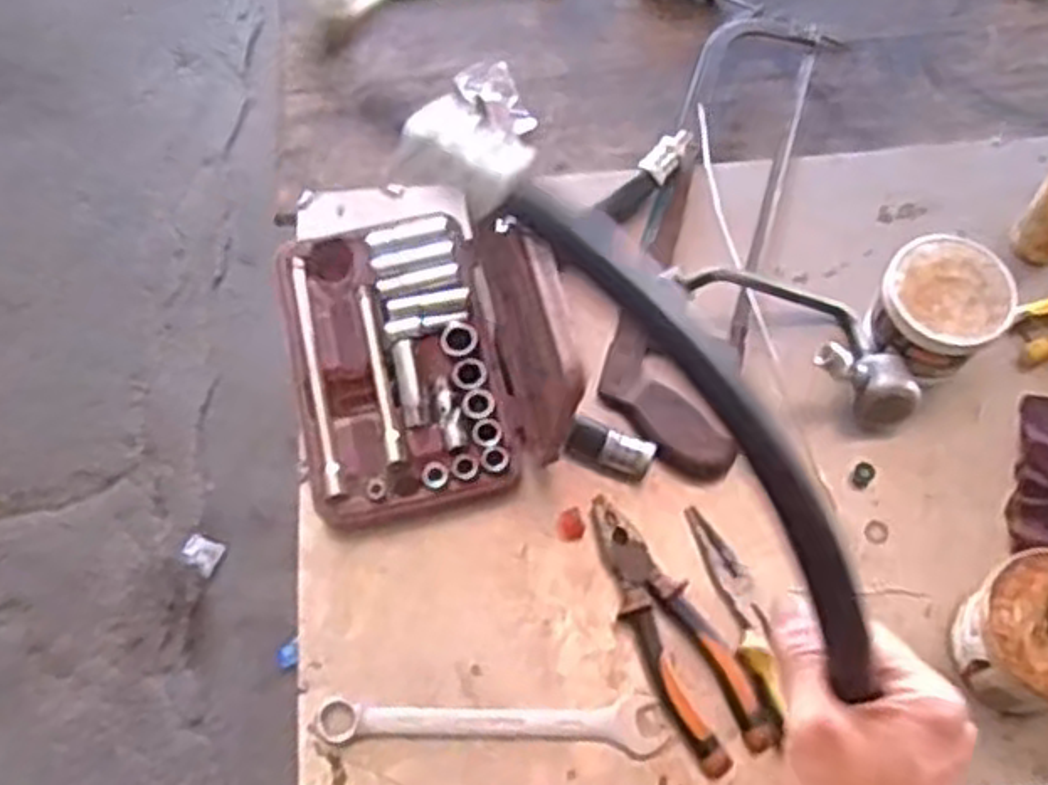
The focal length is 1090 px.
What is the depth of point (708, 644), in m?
0.732
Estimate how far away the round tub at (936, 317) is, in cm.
82.1
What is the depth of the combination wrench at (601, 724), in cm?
72.1
